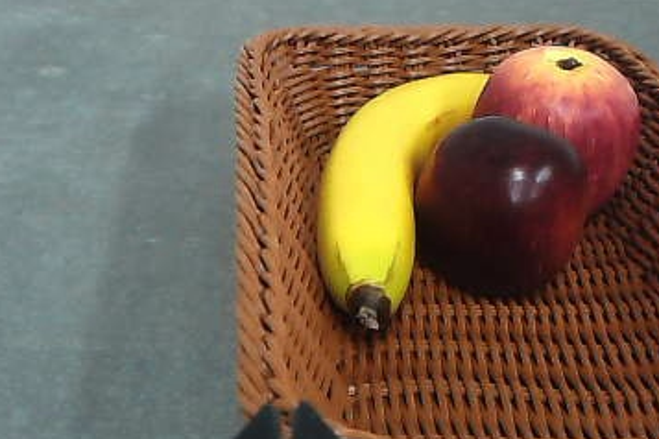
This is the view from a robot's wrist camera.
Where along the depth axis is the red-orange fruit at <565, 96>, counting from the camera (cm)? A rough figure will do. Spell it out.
Thirty-four centimetres.
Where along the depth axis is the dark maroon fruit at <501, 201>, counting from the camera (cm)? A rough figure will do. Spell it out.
Thirty centimetres.
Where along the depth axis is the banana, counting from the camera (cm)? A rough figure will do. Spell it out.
Thirty-two centimetres.
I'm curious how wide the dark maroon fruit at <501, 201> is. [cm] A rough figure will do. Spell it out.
Six centimetres.
